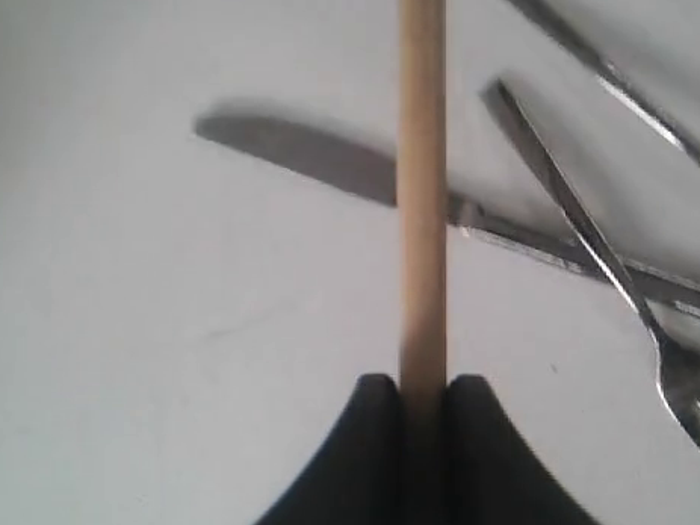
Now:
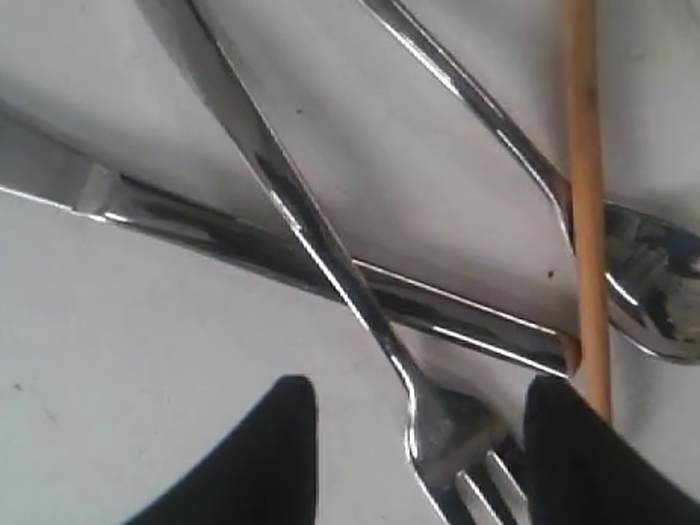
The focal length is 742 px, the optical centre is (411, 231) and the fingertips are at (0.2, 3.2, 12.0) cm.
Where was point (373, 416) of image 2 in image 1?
[633, 362]
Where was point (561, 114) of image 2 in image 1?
out of view
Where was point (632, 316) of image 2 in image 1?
out of view
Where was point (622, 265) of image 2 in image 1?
out of view
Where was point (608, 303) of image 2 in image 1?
out of view
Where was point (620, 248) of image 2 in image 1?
out of view
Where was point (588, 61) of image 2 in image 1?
out of view
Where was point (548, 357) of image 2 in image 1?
out of view
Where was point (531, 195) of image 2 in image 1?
out of view
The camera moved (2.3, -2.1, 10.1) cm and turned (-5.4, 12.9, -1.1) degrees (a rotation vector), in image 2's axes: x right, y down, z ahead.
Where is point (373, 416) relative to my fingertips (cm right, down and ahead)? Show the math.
Match in image 1: (633, 362)
Lens distortion: small
Corrected for the turn = (633, 362) rotated by (5.4, -12.9, 1.1) degrees = (456, 289)
Shift in y = 289 - 416 = -127 px
Pixels from centre = 289 - 231 = 58 px
Depth = (focal length * move down - pixels from centre * move ahead) / shift = (742 * (-2.1) - 58 * 10.1) / (-127) = (-1558.2 - 585.8) / (-127) = -2144 / (-127) = 16.9 cm
Right of the camera = (x - centre x) * depth / focal length = (373 - 411) * 16.9 / 742 = -0.9 cm
Down from the camera = (y - centre y) * depth / focal length = (416 - 231) * 16.9 / 742 = 4.2 cm
Offset = (right, down, depth) - fingertips = (-0.9, 4.2, 16.9) - (0.2, 3.2, 12.0) = (-1.1, 1.0, 4.9) cm
Between the fingers? no
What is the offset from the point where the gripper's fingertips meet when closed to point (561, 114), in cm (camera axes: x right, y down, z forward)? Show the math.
Match in image 1: out of view, so can't triangulate
Depth: about 16.8 cm
Right of the camera = (x - centre x) * depth / focal length = (561 - 411) * 16.8 / 742 = 3.4 cm
Down from the camera = (y - centre y) * depth / focal length = (114 - 231) * 16.8 / 742 = -2.6 cm
Offset = (right, down, depth) - fingertips = (3.4, -2.6, 16.8) - (0.2, 3.2, 12.0) = (3.2, -5.8, 4.8) cm
Between the fingers? no
